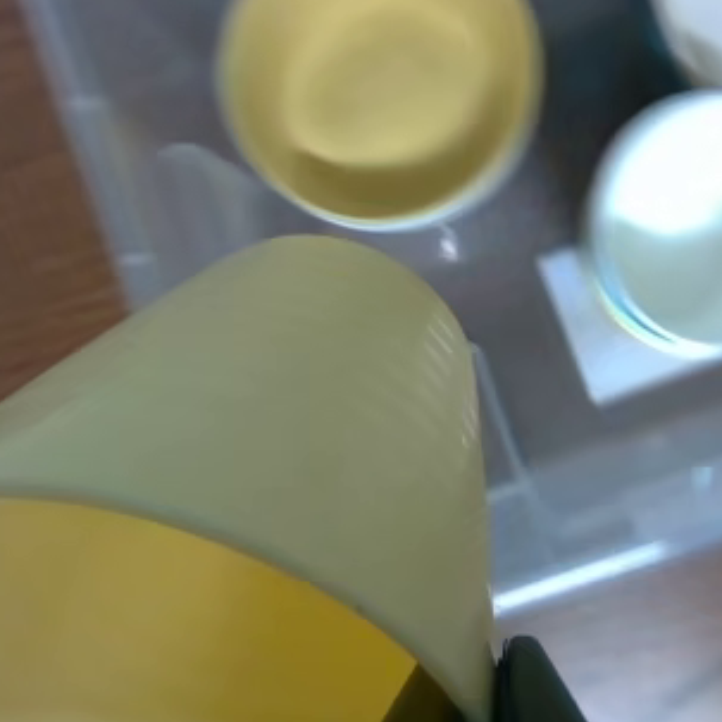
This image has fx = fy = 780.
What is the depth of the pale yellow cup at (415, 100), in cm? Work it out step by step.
Physical size ≈ 12.2 cm
Endpoints: (222, 100), (537, 100)
Size in the image = 537 − 222 = 315 px
Depth = focal length × physical size / size in the image = 780 × 12.2 / 315 = 30.2 cm
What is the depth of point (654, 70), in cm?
35.5
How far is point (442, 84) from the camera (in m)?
0.335
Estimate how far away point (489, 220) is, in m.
0.362
